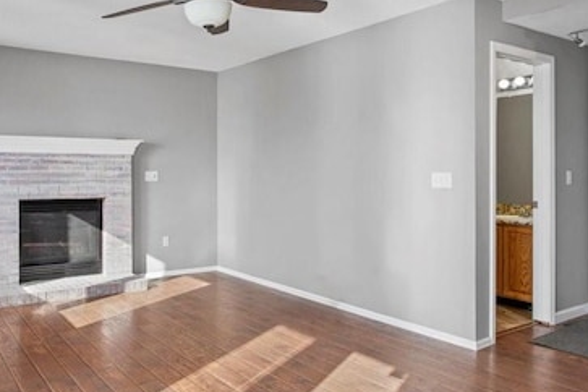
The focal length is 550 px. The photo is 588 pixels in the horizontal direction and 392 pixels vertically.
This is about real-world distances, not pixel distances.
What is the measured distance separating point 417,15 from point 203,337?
294cm

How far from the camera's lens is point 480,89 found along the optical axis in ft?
13.1

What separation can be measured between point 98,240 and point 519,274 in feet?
13.5

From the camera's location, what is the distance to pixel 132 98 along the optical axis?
5931 millimetres

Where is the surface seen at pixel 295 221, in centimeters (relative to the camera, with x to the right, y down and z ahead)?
(0, 24, 553)

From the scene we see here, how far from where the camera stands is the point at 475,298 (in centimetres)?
406

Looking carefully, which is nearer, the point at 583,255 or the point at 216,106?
the point at 583,255

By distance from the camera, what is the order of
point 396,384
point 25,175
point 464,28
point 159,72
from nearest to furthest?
1. point 396,384
2. point 464,28
3. point 25,175
4. point 159,72

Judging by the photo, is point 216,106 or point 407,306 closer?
point 407,306

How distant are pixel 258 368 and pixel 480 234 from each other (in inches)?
71.3

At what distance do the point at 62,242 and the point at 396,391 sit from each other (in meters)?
3.69

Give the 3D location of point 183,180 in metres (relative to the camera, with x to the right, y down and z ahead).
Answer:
(-1.32, -0.18, 6.41)

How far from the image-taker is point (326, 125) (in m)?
5.15

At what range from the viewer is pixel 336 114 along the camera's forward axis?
5037 mm

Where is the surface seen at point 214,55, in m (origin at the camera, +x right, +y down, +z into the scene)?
(-0.85, -1.50, 5.70)

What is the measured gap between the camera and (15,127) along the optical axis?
5.11 meters

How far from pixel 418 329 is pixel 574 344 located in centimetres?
105

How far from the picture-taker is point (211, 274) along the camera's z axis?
6.42 meters

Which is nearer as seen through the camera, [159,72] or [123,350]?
[123,350]

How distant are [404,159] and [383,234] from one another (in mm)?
645

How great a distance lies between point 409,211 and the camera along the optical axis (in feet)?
14.6

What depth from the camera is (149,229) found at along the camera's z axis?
613 centimetres

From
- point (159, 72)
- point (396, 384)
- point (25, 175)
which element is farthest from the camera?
point (159, 72)
